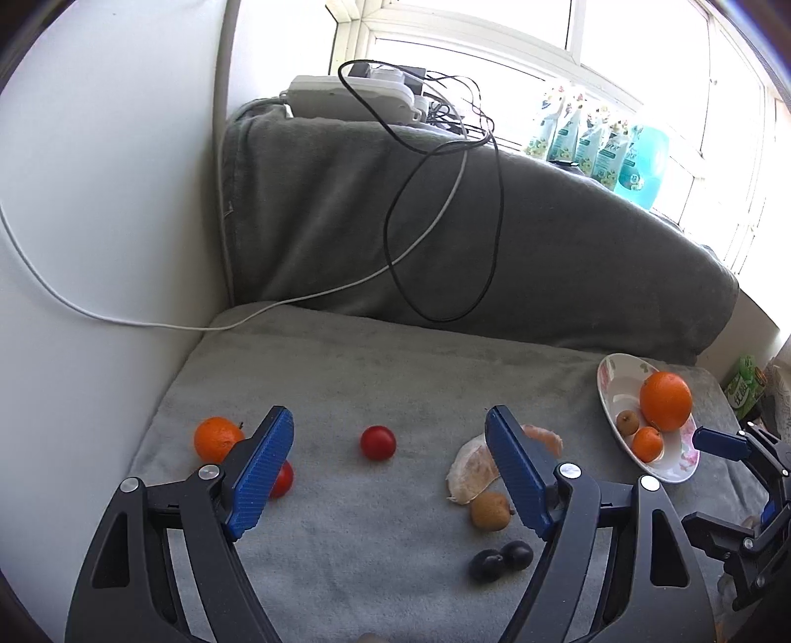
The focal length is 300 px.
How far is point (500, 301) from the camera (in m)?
0.326
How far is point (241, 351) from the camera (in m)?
0.257
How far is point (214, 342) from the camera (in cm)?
25.8
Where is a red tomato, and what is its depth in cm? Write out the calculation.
Pixel: (377, 440)
Edges: (360, 443), (396, 443)
Size in the image = 396 - 360 = 36 px
Physical size ~ 2.5 cm
Distance from the camera = focal length * physical size / size in the image = 300 * 2.5 / 36 = 20.8 cm
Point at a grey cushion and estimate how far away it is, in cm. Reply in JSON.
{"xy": [366, 545], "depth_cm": 15.3}
